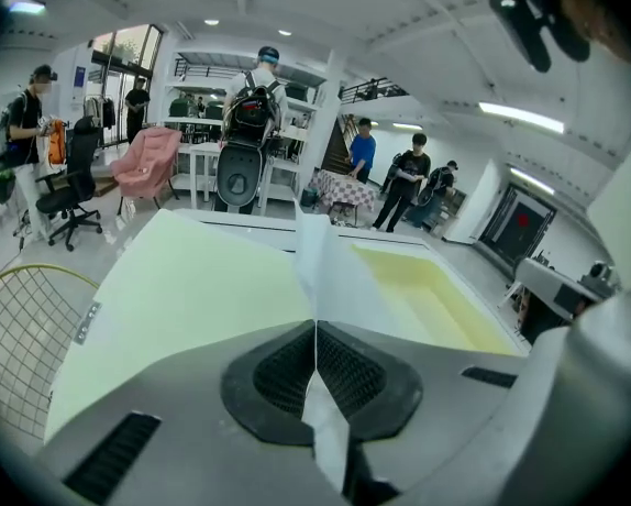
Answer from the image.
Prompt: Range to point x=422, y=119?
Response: About 3.41 m

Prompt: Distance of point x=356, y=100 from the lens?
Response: About 5.01 m

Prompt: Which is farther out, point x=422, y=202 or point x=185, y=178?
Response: Point x=422, y=202

